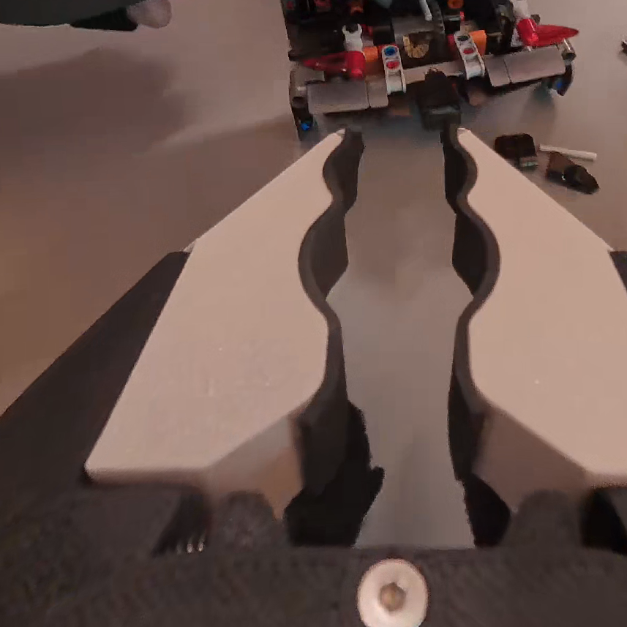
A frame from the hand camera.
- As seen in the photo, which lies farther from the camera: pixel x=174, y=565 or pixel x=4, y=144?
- I'd go with pixel x=4, y=144.
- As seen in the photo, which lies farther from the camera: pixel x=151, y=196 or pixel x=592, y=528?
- I'd go with pixel x=151, y=196.
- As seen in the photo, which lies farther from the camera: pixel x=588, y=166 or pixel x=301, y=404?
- I'd go with pixel x=588, y=166.
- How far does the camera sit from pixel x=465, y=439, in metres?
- Roughly 0.081 metres from the viewpoint.
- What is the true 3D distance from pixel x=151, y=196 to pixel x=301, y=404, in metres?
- roughly 0.203 metres
